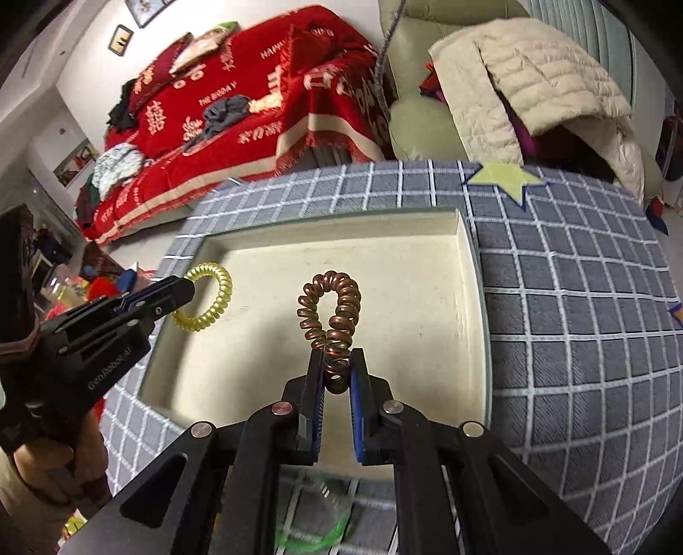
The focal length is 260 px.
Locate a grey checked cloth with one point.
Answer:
(576,278)

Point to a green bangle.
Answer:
[316,538]

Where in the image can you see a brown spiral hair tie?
[331, 308]

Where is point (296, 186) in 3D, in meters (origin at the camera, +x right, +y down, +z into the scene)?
(-0.053, -0.149, 0.349)

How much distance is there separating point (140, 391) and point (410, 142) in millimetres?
616

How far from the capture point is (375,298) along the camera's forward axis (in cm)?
21.9

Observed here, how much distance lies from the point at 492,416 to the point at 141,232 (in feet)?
7.985

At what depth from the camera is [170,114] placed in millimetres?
1252

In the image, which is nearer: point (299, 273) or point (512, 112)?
point (299, 273)

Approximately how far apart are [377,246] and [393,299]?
2.46 inches

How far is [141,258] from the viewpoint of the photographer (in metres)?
1.491

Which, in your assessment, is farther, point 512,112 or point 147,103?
point 147,103

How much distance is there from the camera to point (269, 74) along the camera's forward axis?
101.5 cm

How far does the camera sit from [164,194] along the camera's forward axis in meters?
1.128

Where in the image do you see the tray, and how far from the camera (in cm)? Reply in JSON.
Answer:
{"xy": [406, 265], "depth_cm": 22.8}

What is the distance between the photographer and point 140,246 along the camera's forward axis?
1.590m

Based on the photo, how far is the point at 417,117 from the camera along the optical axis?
1.654 ft

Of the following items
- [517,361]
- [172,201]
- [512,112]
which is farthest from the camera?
[172,201]

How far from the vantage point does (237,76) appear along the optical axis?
1043 mm

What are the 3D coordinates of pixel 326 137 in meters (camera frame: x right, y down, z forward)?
(-0.024, -0.488, 0.731)

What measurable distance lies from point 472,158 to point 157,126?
207.9 centimetres
